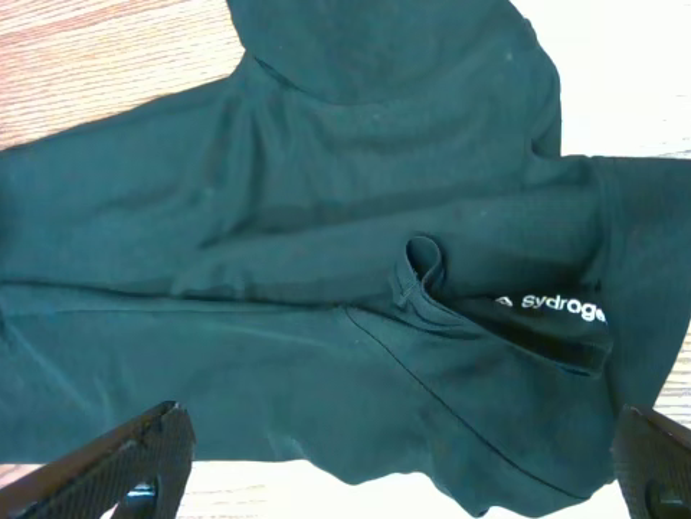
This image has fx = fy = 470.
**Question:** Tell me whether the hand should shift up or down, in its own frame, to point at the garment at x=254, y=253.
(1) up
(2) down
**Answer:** 2

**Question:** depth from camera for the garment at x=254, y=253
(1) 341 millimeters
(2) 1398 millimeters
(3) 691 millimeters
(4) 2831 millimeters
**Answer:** 1

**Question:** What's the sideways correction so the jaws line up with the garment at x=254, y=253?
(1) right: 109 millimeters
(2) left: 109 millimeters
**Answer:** 2

